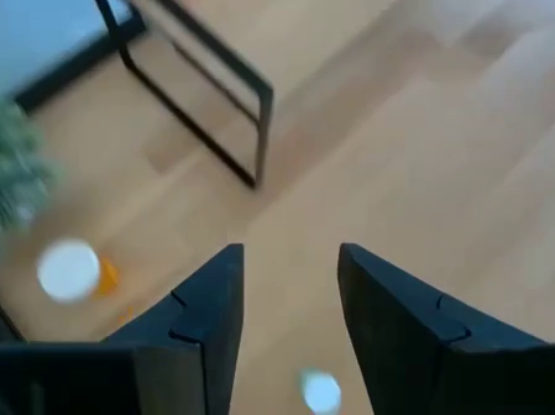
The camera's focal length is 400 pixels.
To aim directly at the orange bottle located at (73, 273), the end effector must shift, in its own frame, down.
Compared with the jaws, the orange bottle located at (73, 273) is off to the left.
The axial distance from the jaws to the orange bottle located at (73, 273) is 170 mm.
